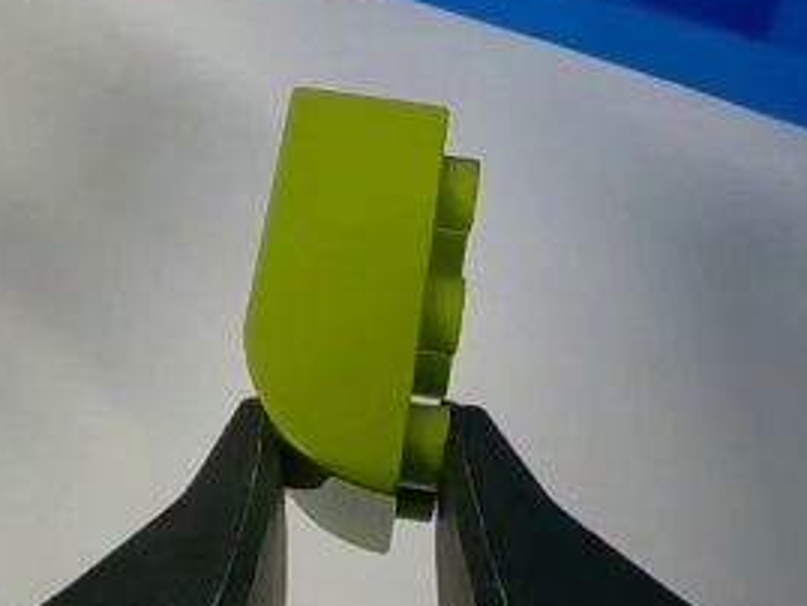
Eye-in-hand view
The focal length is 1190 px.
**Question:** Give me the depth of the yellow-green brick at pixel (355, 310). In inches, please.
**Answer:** 5.2 inches.

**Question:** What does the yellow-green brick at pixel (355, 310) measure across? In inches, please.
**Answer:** 0.9 inches.

